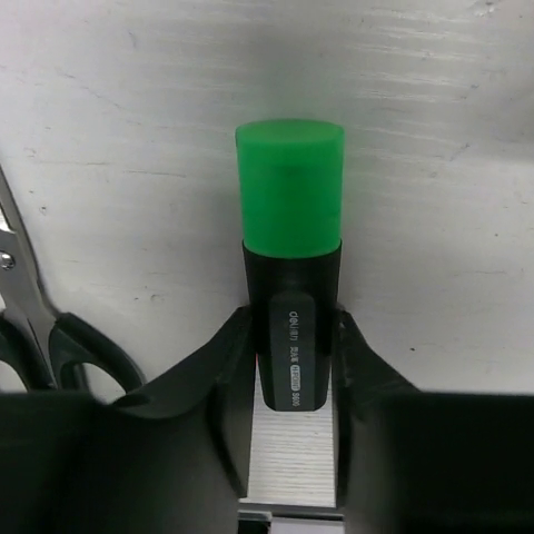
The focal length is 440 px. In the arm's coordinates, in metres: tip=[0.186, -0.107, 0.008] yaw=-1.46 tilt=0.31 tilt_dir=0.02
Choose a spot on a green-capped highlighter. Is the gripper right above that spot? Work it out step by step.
Green-capped highlighter: at (289, 158)
Where the gripper would land: (296, 320)
Offset right in the picture ~ 0.001 m
Offset up in the picture ~ 0.062 m
Picture right, in the arm's axes = (cos(yaw), sin(yaw)) = (cos(-1.46), sin(-1.46)) = (0.111, -0.994)
Picture up, in the arm's axes = (-sin(yaw), cos(yaw)) = (0.994, 0.111)
Move = offset right * picture right + offset up * picture up = 0.001 * (0.111, -0.994) + 0.062 * (0.994, 0.111) = (0.062, 0.006) m
Target = tip + move = (0.186, -0.107) + (0.062, 0.006) = (0.248, -0.101) m
Distance to move = sqrt(0.062**2 + 0.006**2) = 0.062 m
Lined up (within 0.02 m)? 0.062 >= 0.02, so no
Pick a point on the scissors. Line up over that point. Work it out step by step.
Scissors: at (47, 345)
Where the gripper would land: (296, 320)
Offset right in the picture ~ -0.087 m
Offset up in the picture ~ -0.008 m
Picture right, in the arm's axes = (cos(yaw), sin(yaw)) = (cos(-1.46), sin(-1.46)) = (0.111, -0.994)
Picture up, in the arm's axes = (-sin(yaw), cos(yaw)) = (0.994, 0.111)
Move = offset right * picture right + offset up * picture up = -0.087 * (0.111, -0.994) + (-0.008) * (0.994, 0.111) = (-0.018, 0.086) m
Target = tip + move = (0.186, -0.107) + (-0.018, 0.086) = (0.168, -0.021) m
Distance to move = sqrt((-0.018)**2 + 0.086**2) = 0.088 m
Lined up to begin with (within 0.02 m)? 0.088 >= 0.02, so no
